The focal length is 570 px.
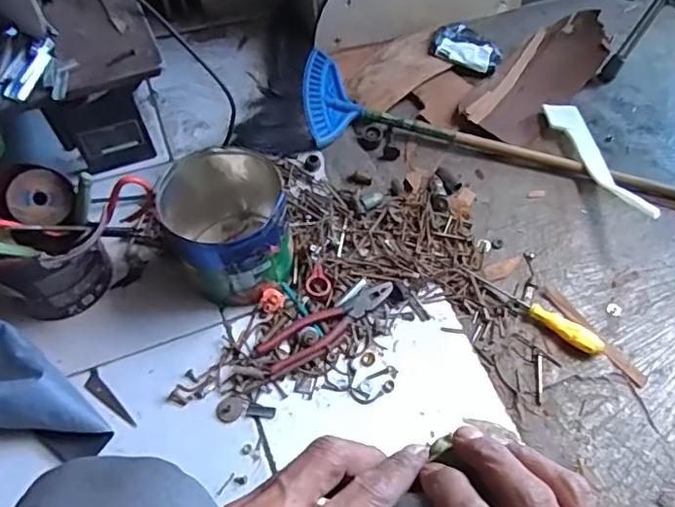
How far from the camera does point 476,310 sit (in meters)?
0.792

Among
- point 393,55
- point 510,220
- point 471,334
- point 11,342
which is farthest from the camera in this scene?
point 393,55

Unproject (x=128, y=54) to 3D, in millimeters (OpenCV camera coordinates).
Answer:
(-239, -230, 691)

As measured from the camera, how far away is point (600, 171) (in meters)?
0.867

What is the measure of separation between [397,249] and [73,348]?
44.4 centimetres

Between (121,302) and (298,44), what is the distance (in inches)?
21.02

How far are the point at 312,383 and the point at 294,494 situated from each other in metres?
0.469

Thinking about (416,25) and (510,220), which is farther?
(416,25)

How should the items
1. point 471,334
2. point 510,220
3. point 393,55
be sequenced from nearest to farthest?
point 471,334 → point 510,220 → point 393,55

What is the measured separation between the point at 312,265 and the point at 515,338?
297 millimetres

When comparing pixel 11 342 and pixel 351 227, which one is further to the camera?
pixel 351 227

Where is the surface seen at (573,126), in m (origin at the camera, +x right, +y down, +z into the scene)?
(0.394, -0.212, 0.928)

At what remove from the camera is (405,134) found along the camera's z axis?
964 mm

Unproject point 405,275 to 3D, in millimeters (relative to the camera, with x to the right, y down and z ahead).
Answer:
(96, 32, 799)

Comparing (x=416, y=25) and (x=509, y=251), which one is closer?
(x=509, y=251)

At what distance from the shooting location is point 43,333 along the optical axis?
2.511 feet

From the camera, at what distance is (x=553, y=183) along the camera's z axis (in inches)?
35.50

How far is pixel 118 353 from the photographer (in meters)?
0.768

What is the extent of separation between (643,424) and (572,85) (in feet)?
1.959

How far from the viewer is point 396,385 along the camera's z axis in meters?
0.725

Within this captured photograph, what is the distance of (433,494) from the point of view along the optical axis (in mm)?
263

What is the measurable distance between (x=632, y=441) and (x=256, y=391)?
47.7cm

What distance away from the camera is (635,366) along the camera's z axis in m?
0.744
